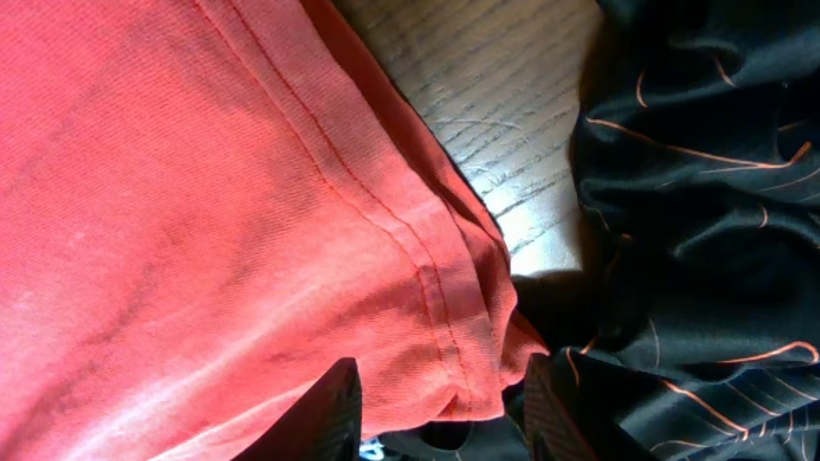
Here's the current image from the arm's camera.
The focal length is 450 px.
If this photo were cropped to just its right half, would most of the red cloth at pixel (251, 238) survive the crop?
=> no
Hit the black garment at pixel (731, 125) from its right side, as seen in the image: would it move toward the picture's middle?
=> yes
